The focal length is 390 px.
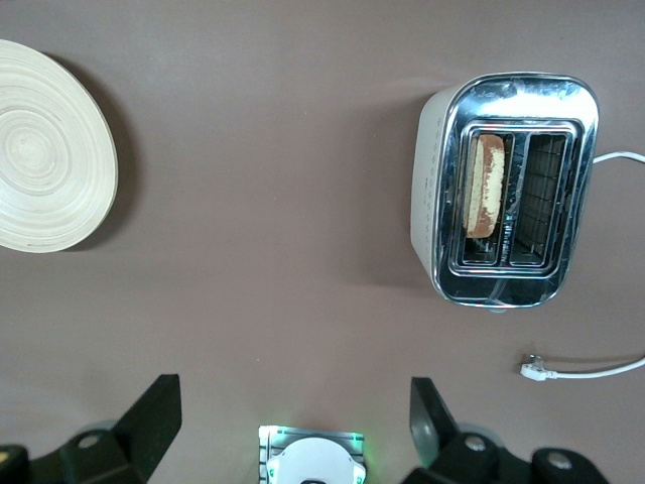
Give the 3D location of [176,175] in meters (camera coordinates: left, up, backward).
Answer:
(0.229, 0.104, -0.600)

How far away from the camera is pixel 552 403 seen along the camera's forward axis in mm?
687

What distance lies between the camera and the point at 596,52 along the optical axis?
525 mm

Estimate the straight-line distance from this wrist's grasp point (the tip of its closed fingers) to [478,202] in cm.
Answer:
29.6

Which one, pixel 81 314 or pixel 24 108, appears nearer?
pixel 24 108

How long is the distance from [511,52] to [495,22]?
46mm

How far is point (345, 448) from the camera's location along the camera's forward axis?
737mm

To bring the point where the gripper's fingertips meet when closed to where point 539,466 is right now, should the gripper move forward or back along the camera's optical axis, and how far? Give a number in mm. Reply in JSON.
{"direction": "back", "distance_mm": 69}

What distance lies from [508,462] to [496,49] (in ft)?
1.861

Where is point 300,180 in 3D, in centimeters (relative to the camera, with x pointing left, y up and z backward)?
(3.7, 9.5, -59.3)

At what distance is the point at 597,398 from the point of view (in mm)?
679

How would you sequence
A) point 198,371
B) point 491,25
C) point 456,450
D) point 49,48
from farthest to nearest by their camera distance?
point 198,371 > point 49,48 > point 491,25 > point 456,450

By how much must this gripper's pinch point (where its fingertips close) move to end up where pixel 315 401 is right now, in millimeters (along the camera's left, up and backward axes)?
(6, -229, -545)

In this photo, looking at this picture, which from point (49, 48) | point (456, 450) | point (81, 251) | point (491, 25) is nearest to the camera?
point (456, 450)

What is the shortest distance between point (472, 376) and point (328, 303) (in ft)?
0.942

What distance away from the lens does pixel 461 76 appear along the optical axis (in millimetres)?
541

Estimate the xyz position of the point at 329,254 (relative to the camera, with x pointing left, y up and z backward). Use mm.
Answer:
(-6, -18, -625)

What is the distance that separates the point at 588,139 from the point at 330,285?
0.400m

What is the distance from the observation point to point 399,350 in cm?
67.0

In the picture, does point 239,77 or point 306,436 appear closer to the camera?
point 239,77

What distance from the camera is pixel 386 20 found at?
52.5 cm

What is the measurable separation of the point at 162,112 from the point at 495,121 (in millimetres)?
456

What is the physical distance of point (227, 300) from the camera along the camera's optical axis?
2.157 ft

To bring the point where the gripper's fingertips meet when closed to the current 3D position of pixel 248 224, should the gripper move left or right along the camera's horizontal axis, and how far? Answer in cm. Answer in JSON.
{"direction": "left", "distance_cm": 11.0}

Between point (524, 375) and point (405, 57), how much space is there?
0.546 m

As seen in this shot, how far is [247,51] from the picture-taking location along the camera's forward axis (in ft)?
1.783

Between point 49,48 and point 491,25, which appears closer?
point 491,25
